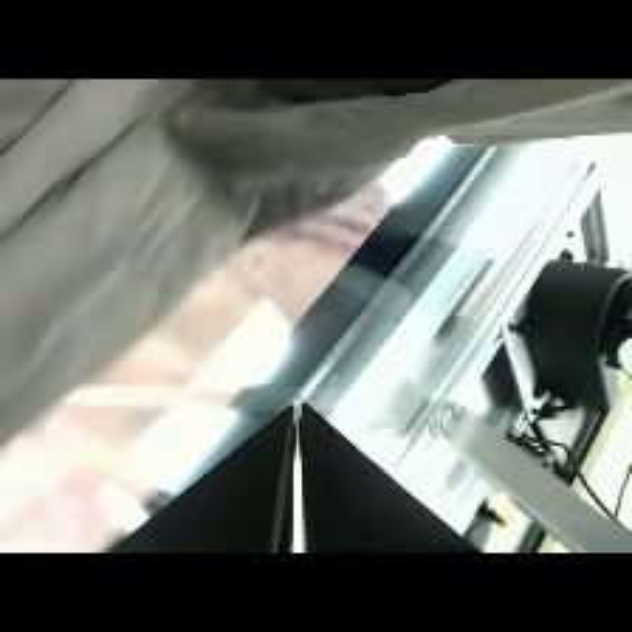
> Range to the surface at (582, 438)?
About 858 mm.
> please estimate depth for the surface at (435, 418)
The surface at (435, 418) sits about 566 mm away.
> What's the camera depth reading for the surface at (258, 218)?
412 mm from the camera.
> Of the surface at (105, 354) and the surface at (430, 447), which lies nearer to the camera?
the surface at (105, 354)
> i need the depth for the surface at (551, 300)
That's 620 mm.
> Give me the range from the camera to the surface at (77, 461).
368 mm from the camera.
